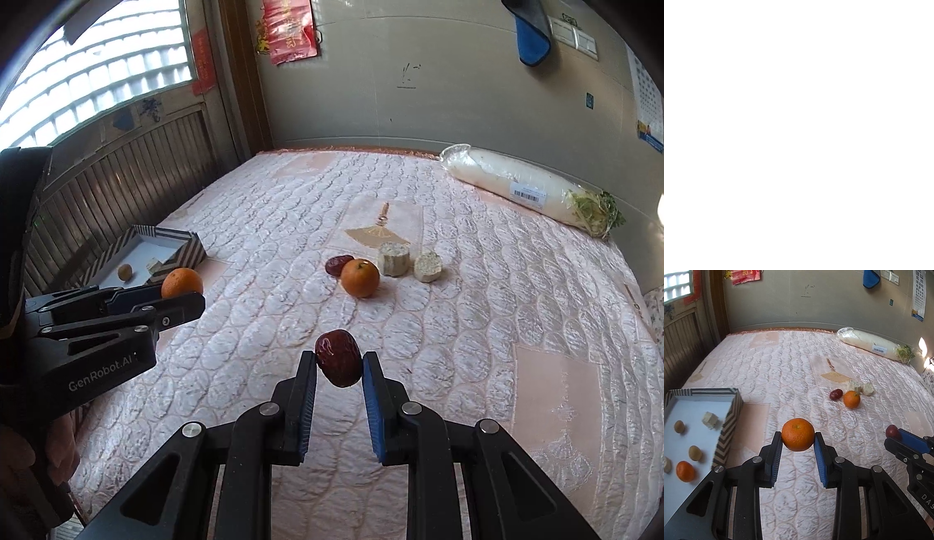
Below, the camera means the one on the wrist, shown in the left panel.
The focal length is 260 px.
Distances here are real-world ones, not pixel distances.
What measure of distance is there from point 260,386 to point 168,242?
0.915ft

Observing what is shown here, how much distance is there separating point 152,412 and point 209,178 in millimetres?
683

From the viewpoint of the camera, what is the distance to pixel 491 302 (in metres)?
0.200

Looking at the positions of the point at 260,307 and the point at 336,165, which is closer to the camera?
the point at 260,307

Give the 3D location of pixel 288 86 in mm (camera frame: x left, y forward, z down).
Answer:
(142, 601, -659)

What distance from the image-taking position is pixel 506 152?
516mm

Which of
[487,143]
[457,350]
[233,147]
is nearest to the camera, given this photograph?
[457,350]

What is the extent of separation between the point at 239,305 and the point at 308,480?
0.539 feet

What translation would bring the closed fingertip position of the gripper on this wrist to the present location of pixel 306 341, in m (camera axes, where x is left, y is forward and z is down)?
(0.022, 0.069, -0.001)

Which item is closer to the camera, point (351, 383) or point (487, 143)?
point (351, 383)

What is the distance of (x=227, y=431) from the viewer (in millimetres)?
69

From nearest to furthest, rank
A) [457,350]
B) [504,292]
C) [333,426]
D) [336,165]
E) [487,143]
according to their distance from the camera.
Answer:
1. [333,426]
2. [457,350]
3. [504,292]
4. [336,165]
5. [487,143]

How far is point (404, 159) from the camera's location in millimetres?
460

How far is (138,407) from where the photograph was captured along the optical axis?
16.1 cm

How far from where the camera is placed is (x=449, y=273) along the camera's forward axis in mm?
229

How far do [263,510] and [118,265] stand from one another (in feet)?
1.539

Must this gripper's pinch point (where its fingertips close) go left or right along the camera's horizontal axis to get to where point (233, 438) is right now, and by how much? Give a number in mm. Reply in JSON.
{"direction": "left", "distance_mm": 30}

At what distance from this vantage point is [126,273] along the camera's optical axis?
0.281 metres

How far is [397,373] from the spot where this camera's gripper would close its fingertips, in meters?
0.062

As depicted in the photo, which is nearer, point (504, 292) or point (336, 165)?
point (504, 292)

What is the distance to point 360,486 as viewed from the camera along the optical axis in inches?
4.72

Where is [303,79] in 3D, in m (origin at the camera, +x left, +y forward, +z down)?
(0.092, 0.570, -0.659)

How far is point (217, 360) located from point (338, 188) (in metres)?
0.310

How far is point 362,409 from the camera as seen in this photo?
15.4 cm

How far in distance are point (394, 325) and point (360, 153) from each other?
0.453m

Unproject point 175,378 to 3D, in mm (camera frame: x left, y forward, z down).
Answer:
(136, 180, 71)

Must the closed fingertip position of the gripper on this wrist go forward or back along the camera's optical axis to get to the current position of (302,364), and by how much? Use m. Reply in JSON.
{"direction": "back", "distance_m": 0.021}
